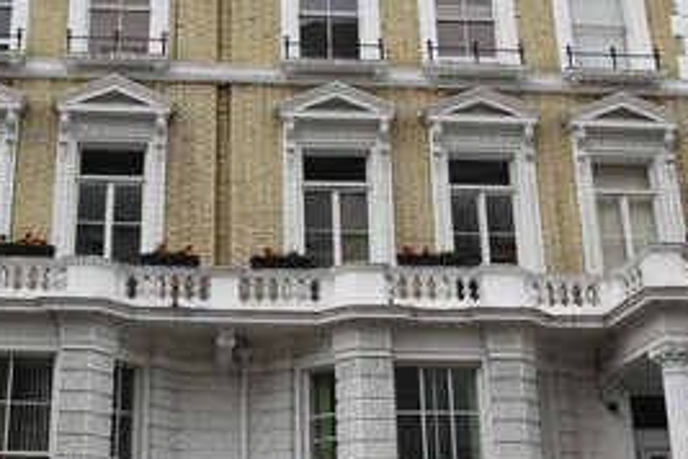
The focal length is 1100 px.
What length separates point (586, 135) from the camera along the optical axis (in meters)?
20.4

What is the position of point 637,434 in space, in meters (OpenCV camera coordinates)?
(4.76, 3.33, 19.20)

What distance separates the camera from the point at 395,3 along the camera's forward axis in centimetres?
2108

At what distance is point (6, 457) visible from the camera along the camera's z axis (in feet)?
54.0

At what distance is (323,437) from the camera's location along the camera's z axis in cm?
1767

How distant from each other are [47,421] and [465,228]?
797 centimetres

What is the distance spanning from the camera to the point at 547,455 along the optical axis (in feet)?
60.3

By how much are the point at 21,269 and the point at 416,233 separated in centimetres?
681

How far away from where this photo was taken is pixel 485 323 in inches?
694

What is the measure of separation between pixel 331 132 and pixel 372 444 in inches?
228

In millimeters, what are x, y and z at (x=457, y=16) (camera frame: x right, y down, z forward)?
(2166, -4101, 21375)

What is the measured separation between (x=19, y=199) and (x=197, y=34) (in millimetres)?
4538

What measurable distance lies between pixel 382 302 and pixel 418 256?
1.54 metres

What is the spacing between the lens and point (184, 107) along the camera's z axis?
64.3 feet

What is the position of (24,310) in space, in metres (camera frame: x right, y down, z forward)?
(-4.87, 1.26, 16.49)

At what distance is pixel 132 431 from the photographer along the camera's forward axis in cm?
1740

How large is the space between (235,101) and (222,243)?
2704 millimetres

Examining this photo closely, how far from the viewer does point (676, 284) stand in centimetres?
1704
